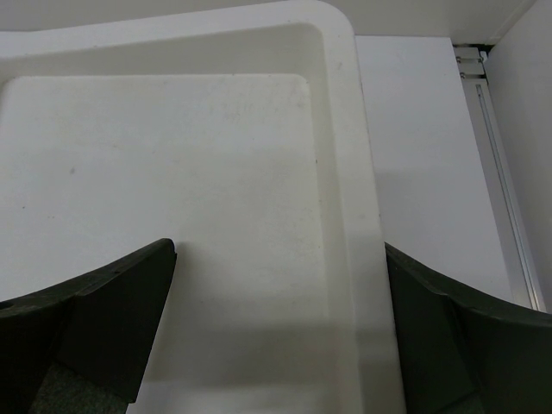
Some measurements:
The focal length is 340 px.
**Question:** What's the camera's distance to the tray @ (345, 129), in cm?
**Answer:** 13.5cm.

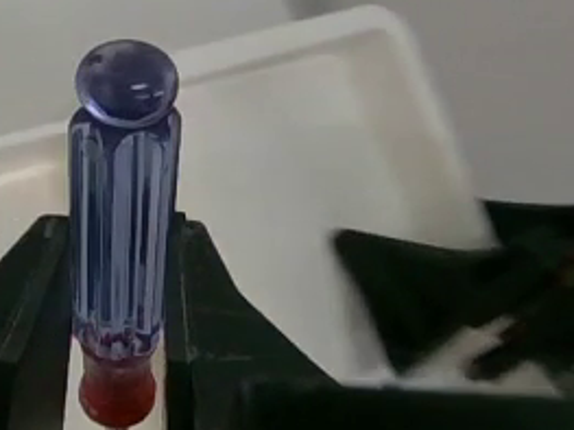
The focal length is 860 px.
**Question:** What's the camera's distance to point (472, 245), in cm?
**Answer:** 49.2cm.

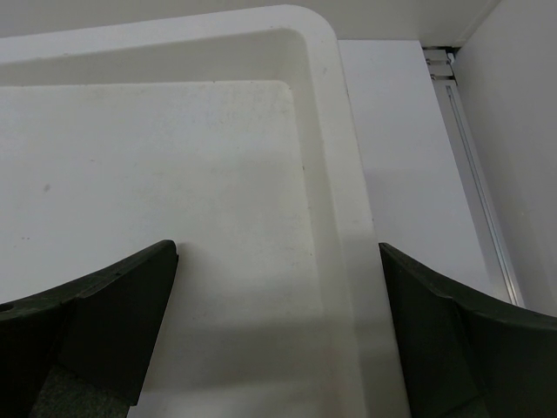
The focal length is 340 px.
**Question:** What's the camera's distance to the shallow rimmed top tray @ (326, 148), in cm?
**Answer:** 13.4cm.

